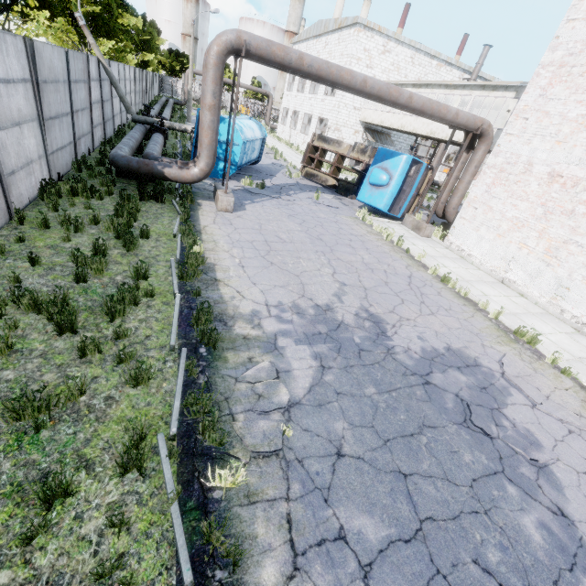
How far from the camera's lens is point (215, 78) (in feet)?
29.0

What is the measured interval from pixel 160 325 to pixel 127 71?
26.7 metres

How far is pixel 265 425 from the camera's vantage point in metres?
4.11

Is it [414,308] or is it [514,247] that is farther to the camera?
[514,247]

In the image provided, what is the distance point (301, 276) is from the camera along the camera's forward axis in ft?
26.8

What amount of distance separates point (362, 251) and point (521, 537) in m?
8.65

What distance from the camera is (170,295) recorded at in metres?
6.09

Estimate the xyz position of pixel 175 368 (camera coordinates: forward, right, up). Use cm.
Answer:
(458, -184, -118)

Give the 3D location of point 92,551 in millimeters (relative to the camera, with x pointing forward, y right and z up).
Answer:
(2680, -1838, -2366)

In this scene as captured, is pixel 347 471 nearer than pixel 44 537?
No

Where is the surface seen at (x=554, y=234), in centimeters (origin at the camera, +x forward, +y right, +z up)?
(1026, 915, 204)

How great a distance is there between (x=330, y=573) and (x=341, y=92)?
32.1 meters

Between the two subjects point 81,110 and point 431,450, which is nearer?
point 431,450

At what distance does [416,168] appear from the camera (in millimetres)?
14898

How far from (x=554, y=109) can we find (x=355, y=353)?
12.0 m

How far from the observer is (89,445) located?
340cm

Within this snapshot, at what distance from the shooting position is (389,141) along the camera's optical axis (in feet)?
97.1

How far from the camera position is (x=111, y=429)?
360cm

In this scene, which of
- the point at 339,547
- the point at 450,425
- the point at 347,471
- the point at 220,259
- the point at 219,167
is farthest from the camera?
the point at 219,167

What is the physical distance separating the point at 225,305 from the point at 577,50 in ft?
46.7

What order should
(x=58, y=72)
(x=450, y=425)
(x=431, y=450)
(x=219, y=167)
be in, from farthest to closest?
(x=219, y=167)
(x=58, y=72)
(x=450, y=425)
(x=431, y=450)

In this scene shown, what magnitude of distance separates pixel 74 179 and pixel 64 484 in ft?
33.7

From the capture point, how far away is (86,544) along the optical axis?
2.71 m
